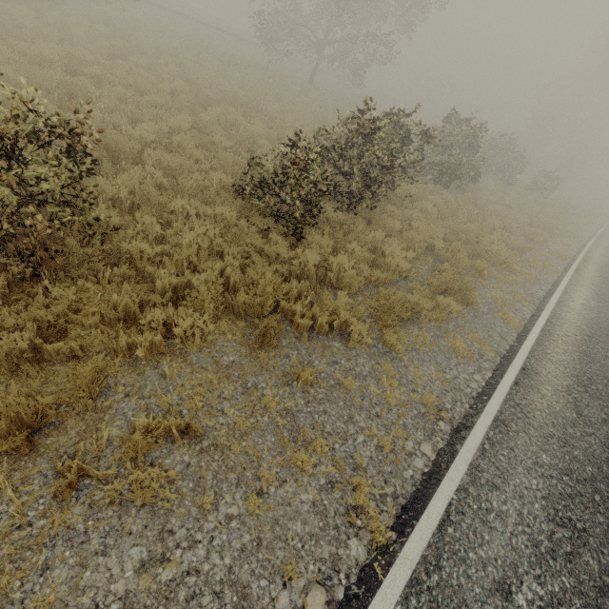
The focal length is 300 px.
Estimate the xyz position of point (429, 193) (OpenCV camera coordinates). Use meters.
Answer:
(6.24, -5.53, 15.18)

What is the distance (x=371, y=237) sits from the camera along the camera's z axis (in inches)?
318

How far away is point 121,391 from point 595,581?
5.90 metres

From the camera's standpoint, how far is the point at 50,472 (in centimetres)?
277

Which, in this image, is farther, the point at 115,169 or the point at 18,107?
the point at 115,169

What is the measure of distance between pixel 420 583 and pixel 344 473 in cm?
118

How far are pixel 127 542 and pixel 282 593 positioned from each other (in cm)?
142

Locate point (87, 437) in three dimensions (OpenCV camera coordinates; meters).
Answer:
(-2.19, 1.34, 3.06)

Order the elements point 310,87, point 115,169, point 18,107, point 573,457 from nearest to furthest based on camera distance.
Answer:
point 18,107 → point 573,457 → point 115,169 → point 310,87

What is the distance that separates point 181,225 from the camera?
594 cm

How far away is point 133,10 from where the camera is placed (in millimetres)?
24266

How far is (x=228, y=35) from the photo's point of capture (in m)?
34.5

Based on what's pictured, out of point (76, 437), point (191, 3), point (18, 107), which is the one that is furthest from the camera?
point (191, 3)

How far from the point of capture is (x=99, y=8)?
1923cm

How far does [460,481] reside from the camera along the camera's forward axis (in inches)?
156

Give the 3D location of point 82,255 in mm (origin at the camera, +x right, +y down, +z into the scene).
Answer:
(-3361, -741, 4605)

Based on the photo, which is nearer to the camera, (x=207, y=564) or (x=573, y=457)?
(x=207, y=564)

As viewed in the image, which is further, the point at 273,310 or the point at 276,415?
the point at 273,310

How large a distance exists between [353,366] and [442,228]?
8.81m

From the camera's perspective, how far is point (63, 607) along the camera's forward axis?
2252mm

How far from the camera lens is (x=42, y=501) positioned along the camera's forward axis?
8.59 feet

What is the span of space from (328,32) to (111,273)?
31.4 metres

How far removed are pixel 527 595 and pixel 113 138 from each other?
10608mm
